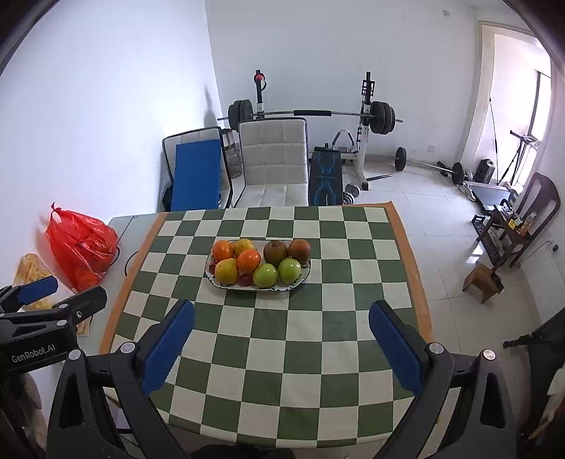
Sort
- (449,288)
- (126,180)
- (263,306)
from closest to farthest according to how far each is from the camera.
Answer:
(263,306) < (126,180) < (449,288)

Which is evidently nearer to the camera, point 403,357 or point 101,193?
point 403,357

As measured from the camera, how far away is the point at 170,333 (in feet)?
0.274

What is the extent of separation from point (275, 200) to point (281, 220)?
23.03 inches

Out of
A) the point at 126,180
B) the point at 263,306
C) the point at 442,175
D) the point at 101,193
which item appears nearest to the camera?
the point at 263,306

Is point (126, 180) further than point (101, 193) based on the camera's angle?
Yes

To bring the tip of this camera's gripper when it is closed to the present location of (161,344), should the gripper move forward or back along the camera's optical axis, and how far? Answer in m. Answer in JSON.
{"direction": "back", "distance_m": 0.055}

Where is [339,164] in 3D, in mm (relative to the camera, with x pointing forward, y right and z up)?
(1888, 542, 697)

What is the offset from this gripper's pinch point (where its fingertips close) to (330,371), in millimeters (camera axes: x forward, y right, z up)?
(257, 103, -237)

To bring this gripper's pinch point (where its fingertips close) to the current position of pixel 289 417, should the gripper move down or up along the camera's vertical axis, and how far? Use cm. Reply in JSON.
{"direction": "down", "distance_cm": 31.5}

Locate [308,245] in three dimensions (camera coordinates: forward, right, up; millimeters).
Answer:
(528, 67, -15)

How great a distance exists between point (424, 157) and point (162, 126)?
282.4 centimetres

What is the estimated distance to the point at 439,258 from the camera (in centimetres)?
136.5

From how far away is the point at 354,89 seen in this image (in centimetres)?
174.9

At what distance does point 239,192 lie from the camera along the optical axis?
140.6cm

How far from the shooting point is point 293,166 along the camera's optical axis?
1257mm

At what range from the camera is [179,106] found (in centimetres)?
124.7

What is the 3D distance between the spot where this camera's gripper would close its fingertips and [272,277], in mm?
372

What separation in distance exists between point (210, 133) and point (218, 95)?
3.978 feet

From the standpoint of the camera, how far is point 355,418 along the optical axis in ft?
1.007

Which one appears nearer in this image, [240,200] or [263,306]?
[263,306]

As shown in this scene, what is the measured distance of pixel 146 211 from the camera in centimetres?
107.5

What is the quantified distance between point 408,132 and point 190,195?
7.841ft

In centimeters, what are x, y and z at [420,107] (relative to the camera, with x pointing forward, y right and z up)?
(172.6, 156.0, 148.6)

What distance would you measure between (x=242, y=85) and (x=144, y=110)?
130.7cm

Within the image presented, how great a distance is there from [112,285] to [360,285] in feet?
2.520

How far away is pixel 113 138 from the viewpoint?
722mm
